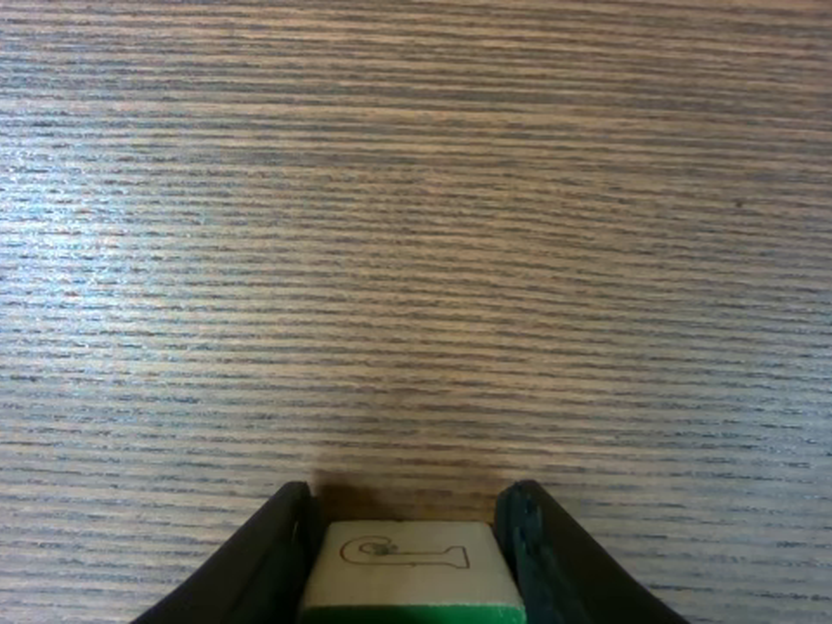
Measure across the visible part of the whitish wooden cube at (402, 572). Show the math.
Physical size ≈ 2.8 cm
Edge pixels: (312, 572), (508, 572)
Size in the image = 508 − 312 = 196 px
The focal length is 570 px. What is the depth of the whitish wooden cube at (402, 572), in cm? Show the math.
Distance from the camera = focal length × physical size ÷ size in the image = 570 × 2.8 ÷ 196 = 8.1 cm
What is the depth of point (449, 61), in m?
0.11
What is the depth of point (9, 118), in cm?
10.4
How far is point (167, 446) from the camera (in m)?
0.10
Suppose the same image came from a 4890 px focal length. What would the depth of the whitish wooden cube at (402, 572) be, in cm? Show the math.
Distance from the camera = focal length × physical size ÷ size in the image = 4890 × 2.8 ÷ 196 = 69.9 cm
